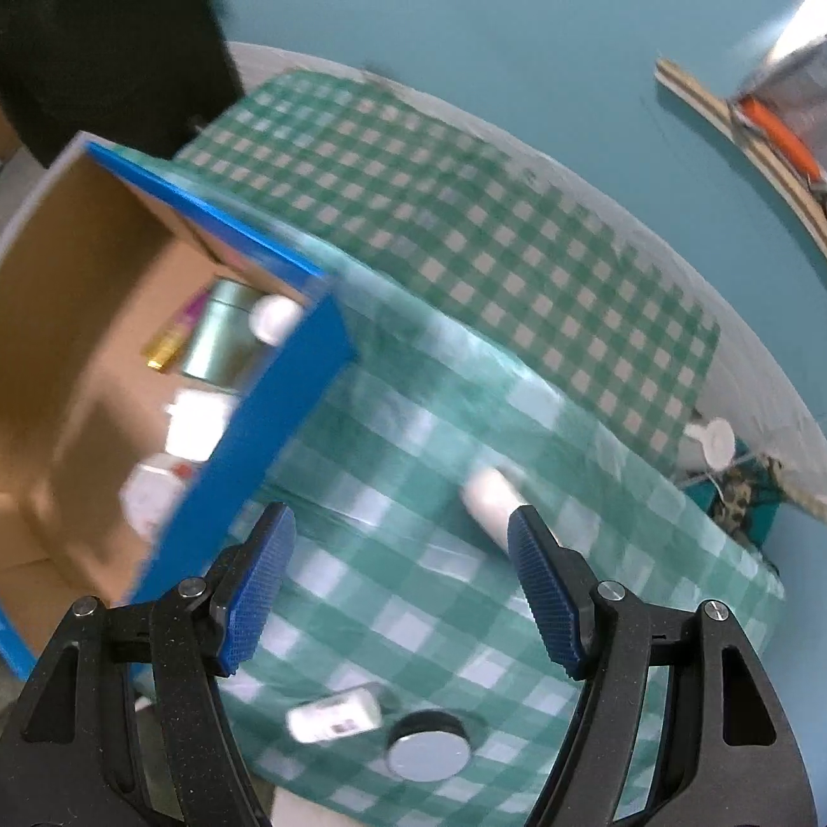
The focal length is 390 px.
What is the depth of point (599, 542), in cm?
23.4
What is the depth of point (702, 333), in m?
0.579
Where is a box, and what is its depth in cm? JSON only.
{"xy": [263, 406], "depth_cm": 15.7}
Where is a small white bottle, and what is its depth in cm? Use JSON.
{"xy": [336, 719], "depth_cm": 19.1}
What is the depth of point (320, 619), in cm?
22.7
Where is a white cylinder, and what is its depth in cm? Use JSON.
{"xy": [488, 499], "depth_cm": 20.5}
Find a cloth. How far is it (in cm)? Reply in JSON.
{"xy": [447, 254], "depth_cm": 59.7}
